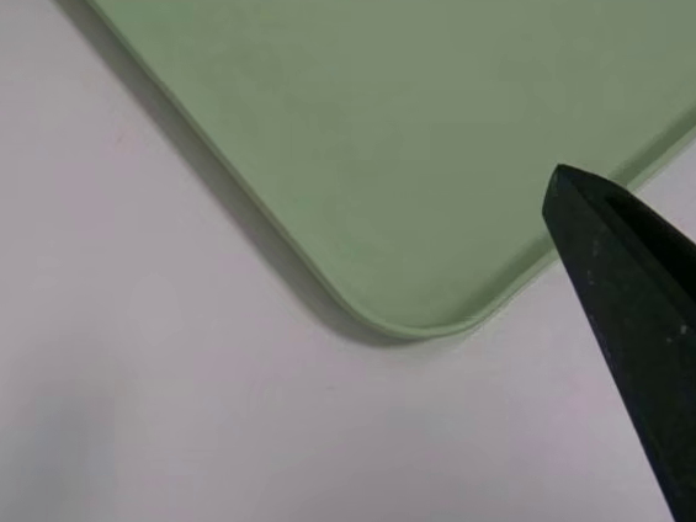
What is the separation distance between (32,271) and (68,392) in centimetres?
4.2

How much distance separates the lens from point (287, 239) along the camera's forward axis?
0.27 m

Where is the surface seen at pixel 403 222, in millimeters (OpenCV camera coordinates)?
(18, -14, 283)

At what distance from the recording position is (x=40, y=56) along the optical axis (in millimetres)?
273

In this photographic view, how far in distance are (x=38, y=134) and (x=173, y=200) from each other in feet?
0.18

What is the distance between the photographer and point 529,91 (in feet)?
1.01

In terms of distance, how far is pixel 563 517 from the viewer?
0.27 meters

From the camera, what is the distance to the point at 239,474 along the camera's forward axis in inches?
9.81

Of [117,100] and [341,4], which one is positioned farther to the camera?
[341,4]

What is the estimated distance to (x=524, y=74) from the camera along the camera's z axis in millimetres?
311

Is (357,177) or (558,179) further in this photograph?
(357,177)

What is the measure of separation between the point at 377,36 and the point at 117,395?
0.16 meters

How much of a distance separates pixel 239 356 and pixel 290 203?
56 mm

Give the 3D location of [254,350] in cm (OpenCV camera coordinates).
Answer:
(-3.1, 2.9, 26.1)

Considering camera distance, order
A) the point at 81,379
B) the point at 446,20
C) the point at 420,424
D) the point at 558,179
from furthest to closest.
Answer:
the point at 446,20 > the point at 420,424 > the point at 81,379 > the point at 558,179

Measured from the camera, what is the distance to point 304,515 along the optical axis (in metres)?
0.25

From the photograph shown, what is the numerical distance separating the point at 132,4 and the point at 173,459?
0.541ft

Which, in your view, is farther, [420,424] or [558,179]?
[420,424]

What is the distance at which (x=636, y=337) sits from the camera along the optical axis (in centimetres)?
10.7

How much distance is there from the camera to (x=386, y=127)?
0.959 ft

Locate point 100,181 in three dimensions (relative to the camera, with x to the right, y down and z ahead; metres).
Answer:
(-0.086, -0.027, 0.265)

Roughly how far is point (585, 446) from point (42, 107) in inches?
8.47

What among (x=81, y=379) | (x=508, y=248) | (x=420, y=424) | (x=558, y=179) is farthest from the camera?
(x=508, y=248)
